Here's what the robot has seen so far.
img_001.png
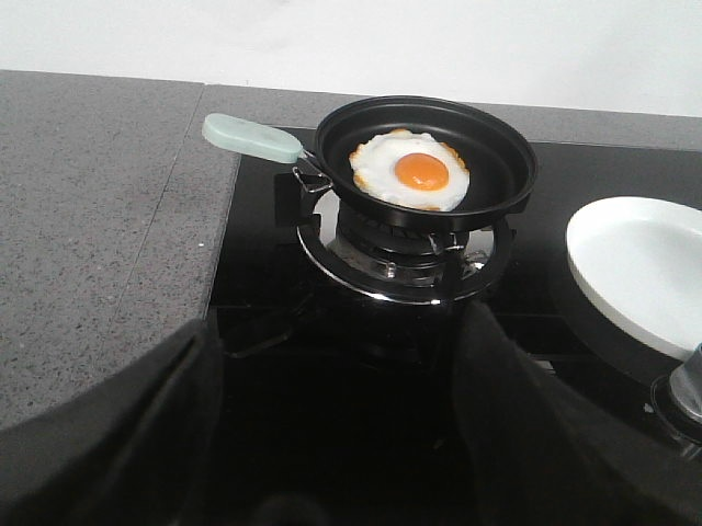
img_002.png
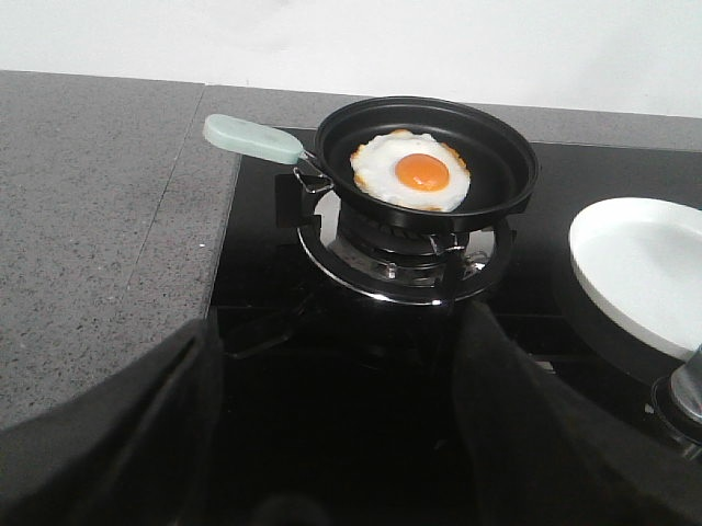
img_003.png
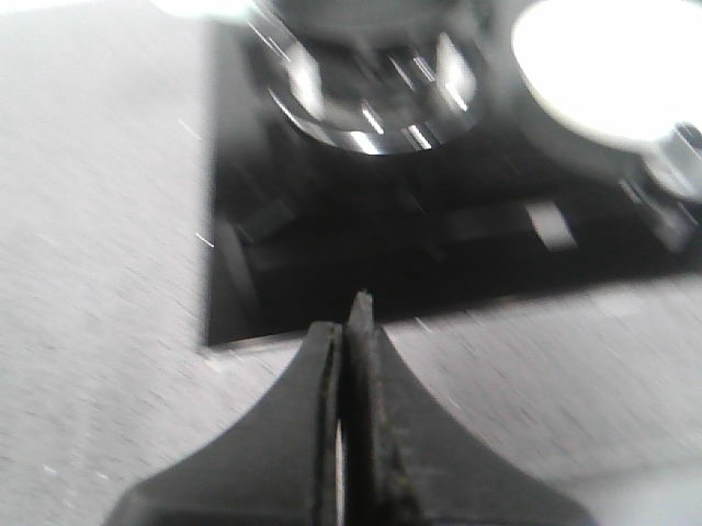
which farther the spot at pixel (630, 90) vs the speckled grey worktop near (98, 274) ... the spot at pixel (630, 90)
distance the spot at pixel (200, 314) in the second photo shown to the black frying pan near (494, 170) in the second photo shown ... 9.7 inches
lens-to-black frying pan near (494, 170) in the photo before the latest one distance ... 16.7 inches
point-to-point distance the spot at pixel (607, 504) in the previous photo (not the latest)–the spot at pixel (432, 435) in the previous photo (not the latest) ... 10.2 inches
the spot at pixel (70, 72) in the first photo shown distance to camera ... 25.1 inches
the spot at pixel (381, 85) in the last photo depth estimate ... 16.0 inches
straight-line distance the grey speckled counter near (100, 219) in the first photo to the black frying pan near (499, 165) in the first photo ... 12.8 inches
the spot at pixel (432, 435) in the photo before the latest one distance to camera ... 12.3 inches
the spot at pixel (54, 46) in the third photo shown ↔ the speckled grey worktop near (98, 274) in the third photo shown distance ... 13.9 inches
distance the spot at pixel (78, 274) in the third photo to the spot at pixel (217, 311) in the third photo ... 4.1 inches
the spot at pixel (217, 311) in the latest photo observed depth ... 12.6 inches
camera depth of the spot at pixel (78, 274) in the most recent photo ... 13.9 inches
